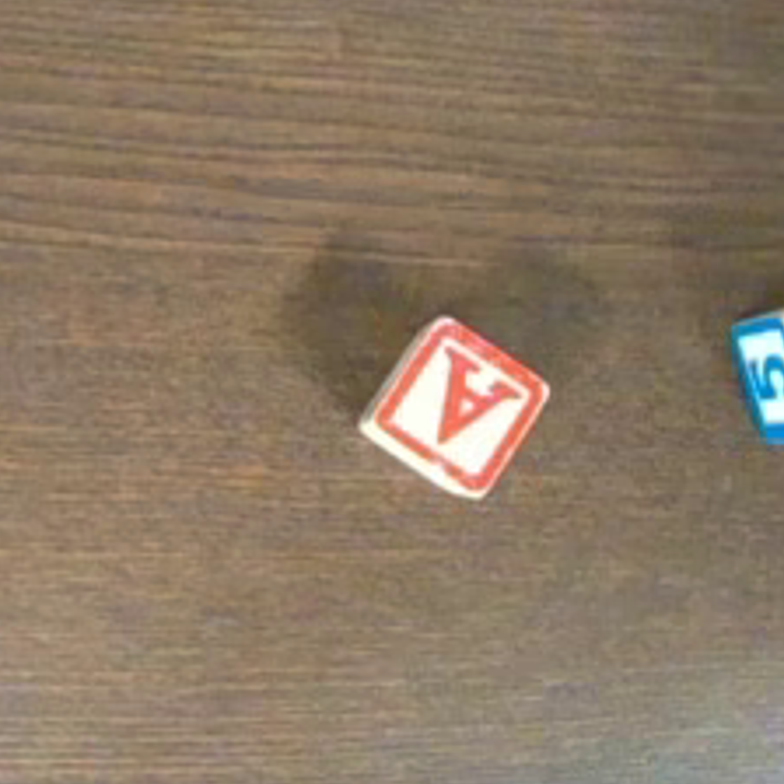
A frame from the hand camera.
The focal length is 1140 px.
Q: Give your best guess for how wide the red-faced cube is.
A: roughly 3.1 cm
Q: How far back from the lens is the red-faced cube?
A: roughly 25.0 cm
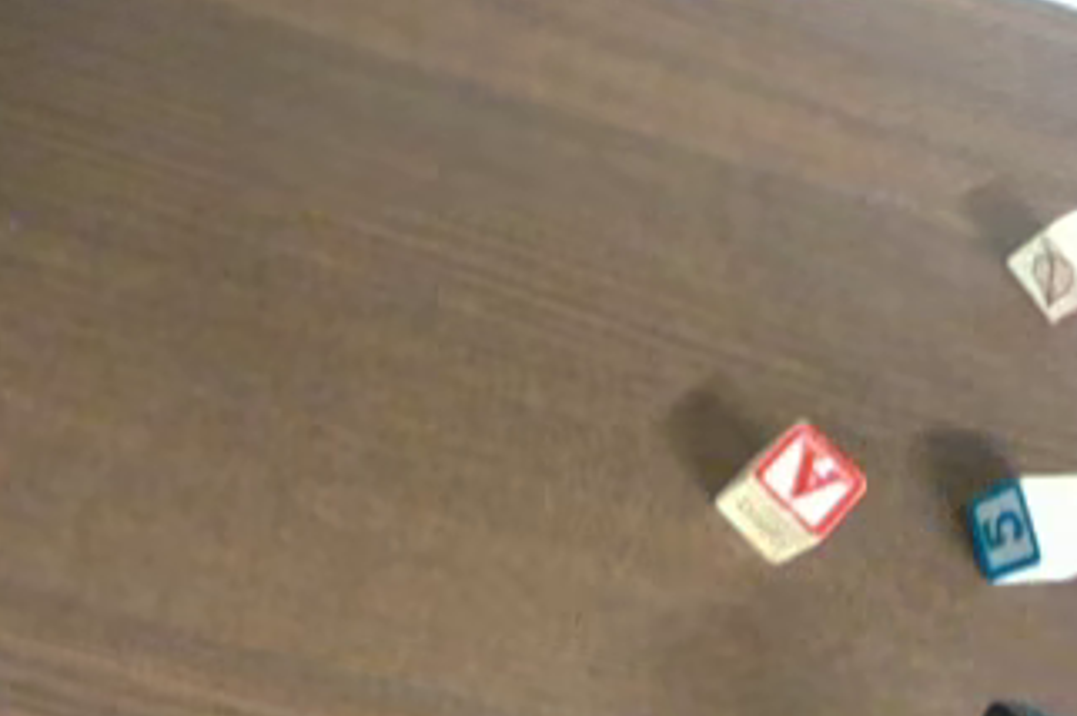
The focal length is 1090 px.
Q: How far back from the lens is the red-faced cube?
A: roughly 34.9 cm
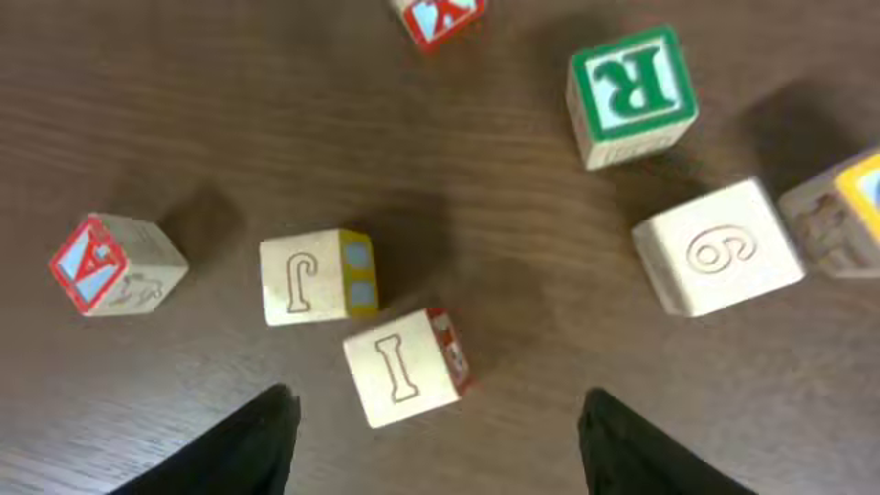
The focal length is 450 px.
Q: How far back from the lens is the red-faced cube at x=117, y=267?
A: roughly 16.9 cm
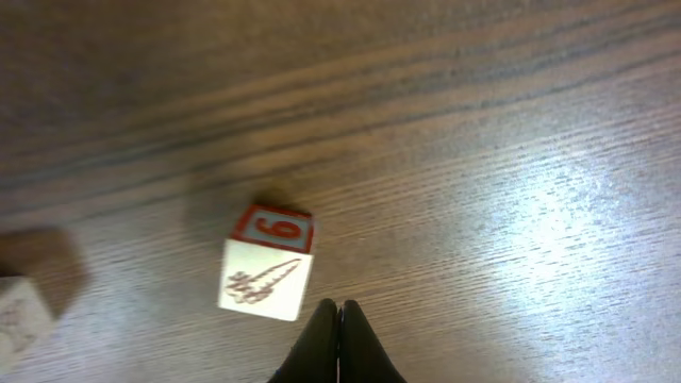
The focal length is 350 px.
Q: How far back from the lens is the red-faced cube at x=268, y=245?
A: roughly 12.1 cm
